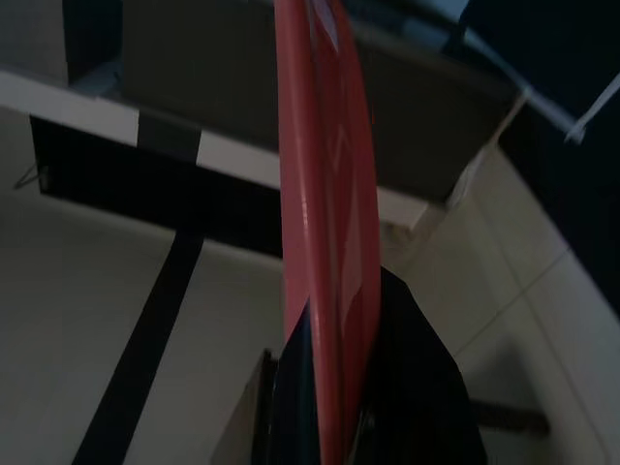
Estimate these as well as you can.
measured depth of the point at [518, 436] (cm) = 91
the point at [546, 101] depth (from camera) (cm) = 112
depth separation the point at [601, 444] to the point at [573, 253] (cm) = 14
the point at [511, 270] camera depth (cm) = 108
measured distance the point at [546, 101] to the point at [540, 98] (cm) = 4
farther from camera (the point at [546, 294] vs the point at [540, 98]) = point at [540, 98]
